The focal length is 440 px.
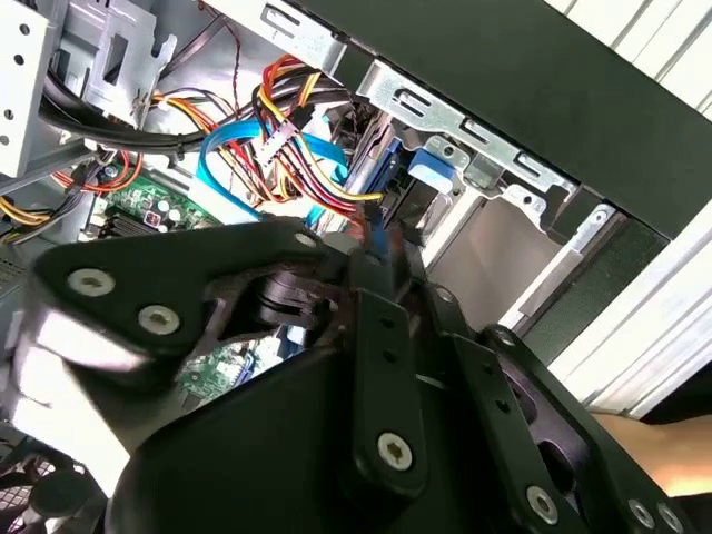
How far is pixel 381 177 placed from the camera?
175 millimetres

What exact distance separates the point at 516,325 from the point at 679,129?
8.9 centimetres

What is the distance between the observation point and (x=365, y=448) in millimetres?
62

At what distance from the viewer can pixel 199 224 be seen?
1.085 feet

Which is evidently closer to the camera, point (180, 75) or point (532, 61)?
point (532, 61)

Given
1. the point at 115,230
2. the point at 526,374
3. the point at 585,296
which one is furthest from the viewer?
the point at 115,230

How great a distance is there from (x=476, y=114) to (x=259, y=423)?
0.384ft

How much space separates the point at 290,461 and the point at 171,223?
0.30 m

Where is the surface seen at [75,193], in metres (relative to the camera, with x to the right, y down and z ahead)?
(-0.184, -0.047, 0.287)

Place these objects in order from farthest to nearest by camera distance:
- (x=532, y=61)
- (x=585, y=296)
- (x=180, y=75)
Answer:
(x=180, y=75), (x=585, y=296), (x=532, y=61)

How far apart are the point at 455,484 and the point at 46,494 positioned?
0.38 m

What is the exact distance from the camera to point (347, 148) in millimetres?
282

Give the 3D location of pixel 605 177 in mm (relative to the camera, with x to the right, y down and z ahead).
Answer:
(85, -30, 148)

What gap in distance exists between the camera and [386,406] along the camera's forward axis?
0.232ft

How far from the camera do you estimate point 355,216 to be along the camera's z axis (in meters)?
0.16

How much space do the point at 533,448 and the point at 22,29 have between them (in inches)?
7.55

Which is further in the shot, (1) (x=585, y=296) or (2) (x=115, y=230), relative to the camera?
(2) (x=115, y=230)

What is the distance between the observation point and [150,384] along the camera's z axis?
0.07 meters

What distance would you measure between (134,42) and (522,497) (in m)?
0.28

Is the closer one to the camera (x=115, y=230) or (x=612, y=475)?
(x=612, y=475)

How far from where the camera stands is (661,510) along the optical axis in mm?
82

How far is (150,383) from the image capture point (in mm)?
67

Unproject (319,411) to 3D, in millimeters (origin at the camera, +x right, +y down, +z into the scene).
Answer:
(-6, 25, 74)
